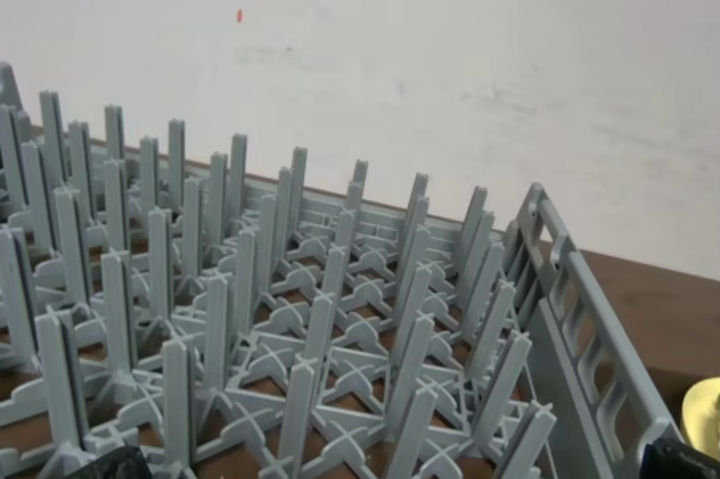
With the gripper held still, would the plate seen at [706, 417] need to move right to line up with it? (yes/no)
no
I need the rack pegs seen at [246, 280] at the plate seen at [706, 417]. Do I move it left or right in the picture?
right
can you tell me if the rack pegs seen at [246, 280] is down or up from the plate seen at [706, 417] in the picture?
up
